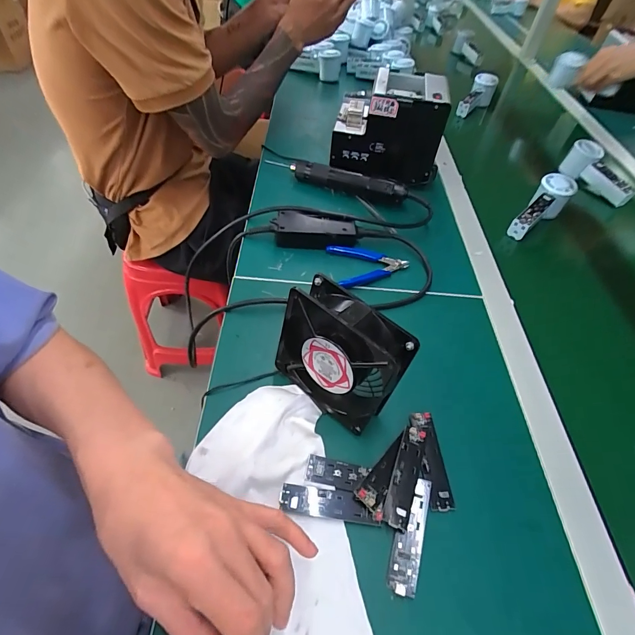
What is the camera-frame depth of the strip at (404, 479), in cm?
34.1
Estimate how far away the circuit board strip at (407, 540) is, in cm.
31.6
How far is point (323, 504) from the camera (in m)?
0.321
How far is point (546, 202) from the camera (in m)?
0.606
